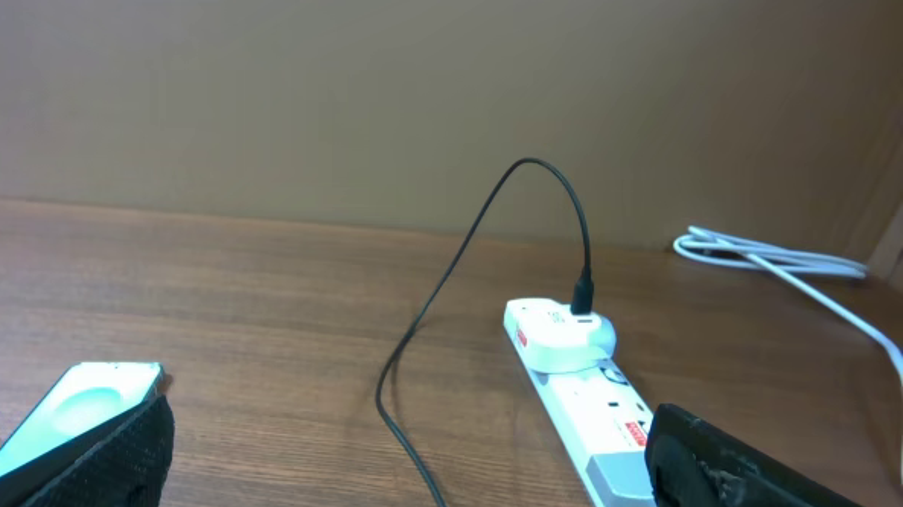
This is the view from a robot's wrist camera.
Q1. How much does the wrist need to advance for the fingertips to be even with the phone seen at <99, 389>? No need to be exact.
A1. 0.19 metres.

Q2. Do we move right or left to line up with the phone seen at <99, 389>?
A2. Left.

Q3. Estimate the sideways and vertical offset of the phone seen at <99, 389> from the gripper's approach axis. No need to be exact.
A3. Left by 0.22 metres and down by 0.16 metres.

